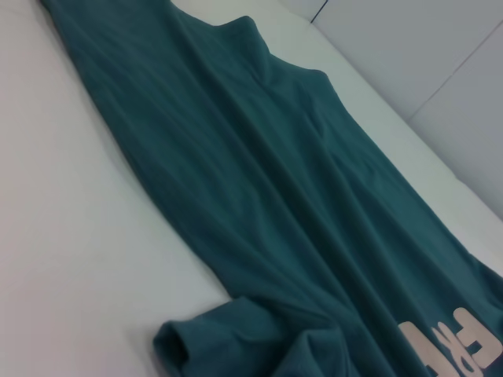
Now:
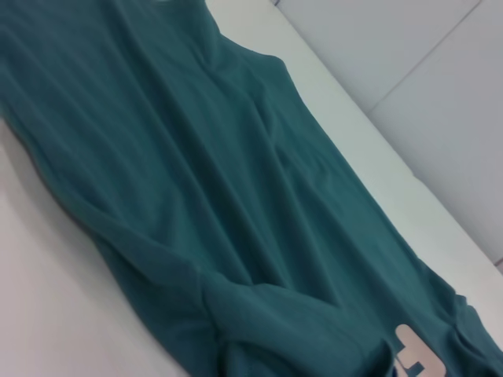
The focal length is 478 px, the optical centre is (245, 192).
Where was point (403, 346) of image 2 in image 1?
[461, 327]
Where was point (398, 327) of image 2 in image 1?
[455, 310]
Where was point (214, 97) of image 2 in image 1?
[271, 109]
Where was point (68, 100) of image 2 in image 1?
[162, 116]
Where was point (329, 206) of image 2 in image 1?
[382, 203]
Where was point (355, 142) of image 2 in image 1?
[398, 147]
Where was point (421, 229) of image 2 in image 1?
[469, 227]
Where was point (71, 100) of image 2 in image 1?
[164, 115]
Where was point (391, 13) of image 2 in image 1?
[425, 23]
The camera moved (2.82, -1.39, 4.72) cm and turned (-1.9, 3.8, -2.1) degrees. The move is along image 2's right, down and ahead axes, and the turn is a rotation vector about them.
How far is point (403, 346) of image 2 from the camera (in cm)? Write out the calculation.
In image 1: (461, 327)
Lens distortion: small
Without the rotation = (461, 327) rotated by (1.9, -3.8, 2.1) degrees = (418, 314)
Shift in y = 314 - 346 = -32 px
Pixels from centre = 314 - 192 = 122 px
Depth = (focal length × move down - pixels from centre × move ahead) / shift = (478 × (-1.39) - 122 × 4.72) / (-32) = (-664.42 - 575.84) / (-32) = -1240.26 / (-32) = 38.8 cm
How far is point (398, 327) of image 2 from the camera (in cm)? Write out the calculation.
In image 1: (455, 310)
Lens distortion: small
Without the rotation = (455, 310) rotated by (1.9, -3.8, 2.1) degrees = (413, 297)
Shift in y = 297 - 327 = -30 px
Pixels from centre = 297 - 192 = 105 px
Depth = (focal length × move down - pixels from centre × move ahead) / shift = (478 × (-1.39) - 105 × 4.72) / (-30) = (-664.42 - 495.6) / (-30) = -1160.02 / (-30) = 38.7 cm
